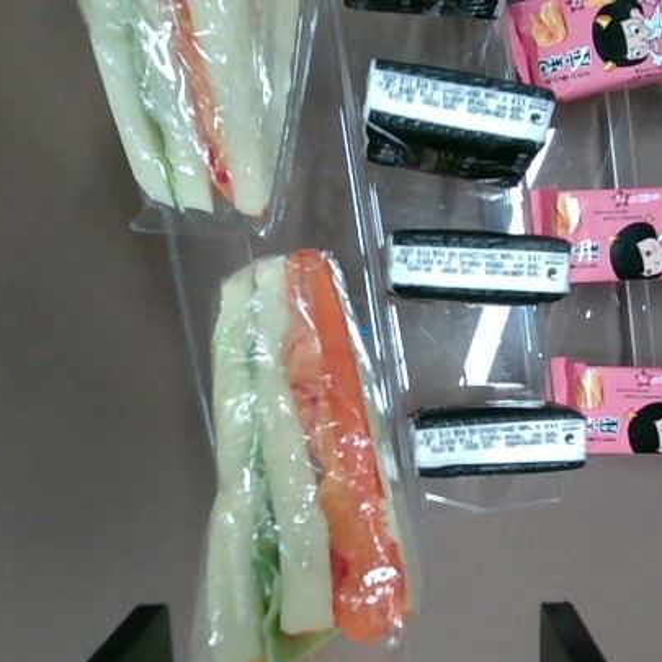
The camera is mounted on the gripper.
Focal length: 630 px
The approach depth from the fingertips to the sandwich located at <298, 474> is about 0.024 m.
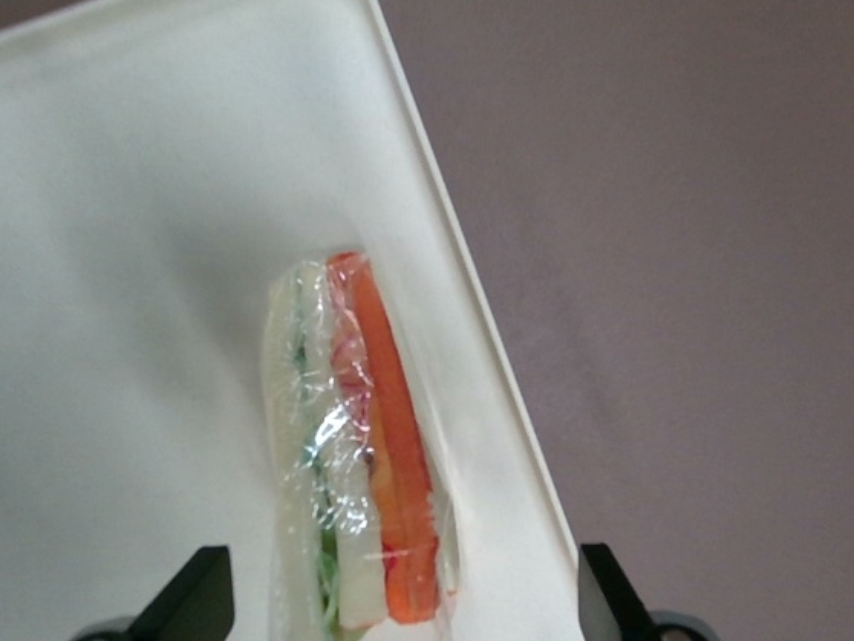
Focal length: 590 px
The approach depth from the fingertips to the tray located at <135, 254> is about 0.090 m.
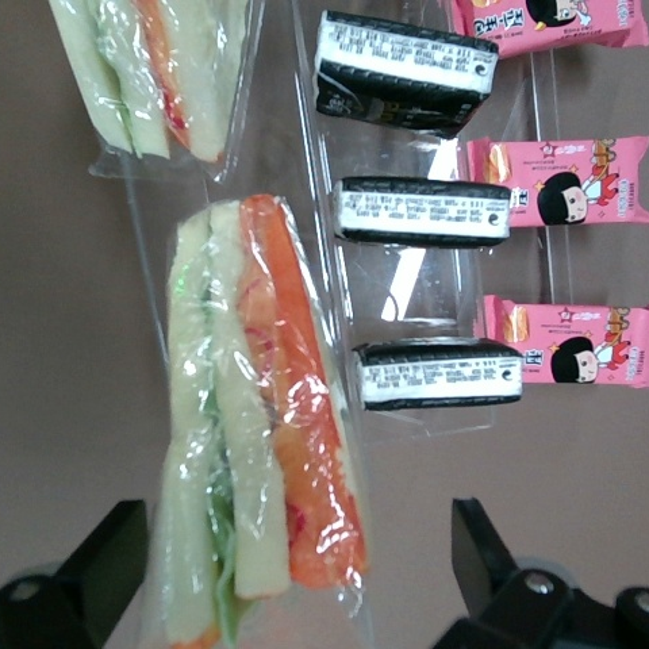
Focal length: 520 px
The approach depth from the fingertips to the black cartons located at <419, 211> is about 0.076 m.
